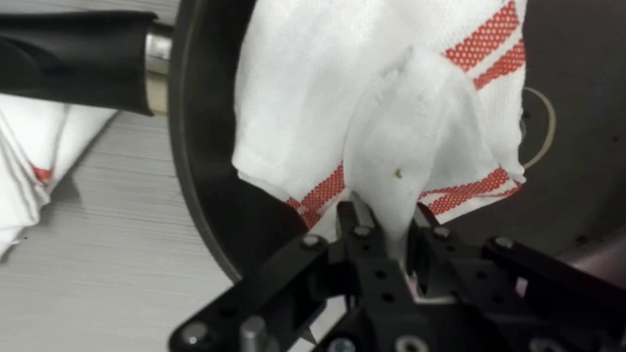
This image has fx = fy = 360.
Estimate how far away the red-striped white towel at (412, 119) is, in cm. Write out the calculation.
Actual span ≈ 12.2 cm
Endpoints: (237, 119), (519, 119)
Span in pixels = 519 - 237 = 282 px
Depth = focal length × actual span / span in pixels = 360 × 12.2 / 282 = 15.6 cm
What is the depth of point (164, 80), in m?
0.15
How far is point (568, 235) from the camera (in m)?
0.23
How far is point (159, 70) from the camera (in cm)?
14.4
